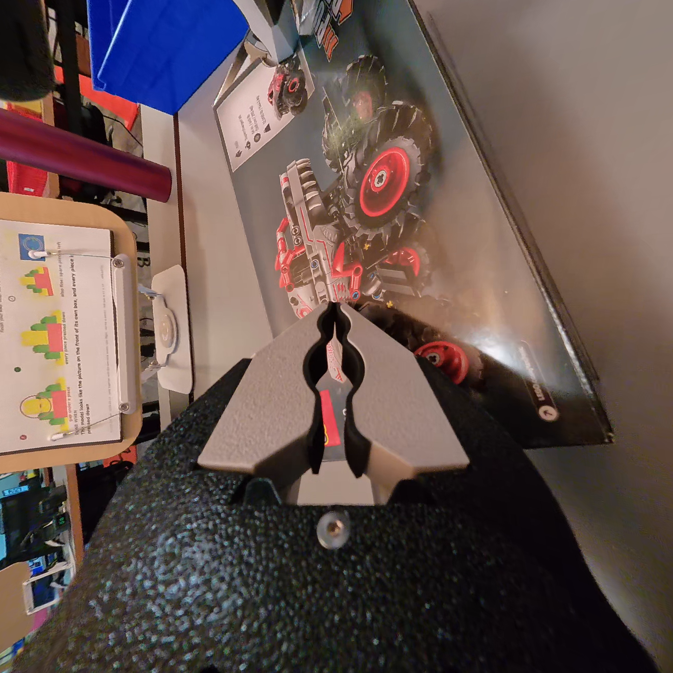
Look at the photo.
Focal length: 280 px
1. Which is farther from the spot the photo was taken from, pixel 518,555 or pixel 671,666?
pixel 671,666
2. Can you tell me whether pixel 208,602 or pixel 61,548 is closer to the camera?
pixel 208,602
3. How far away does pixel 155,107 sit from the point where this was shot? Report lengths in cm.
about 44.5 centimetres
4. What's the depth of pixel 382,437 in this frame? Report lengths in cm.
about 7.0 centimetres
5. need distance pixel 608,572 to pixel 671,666
Report lengths in cm.
about 4.1 centimetres
6. Compute the depth of pixel 608,572 in camera coordinates. Report lengths in cm.
about 15.0 centimetres
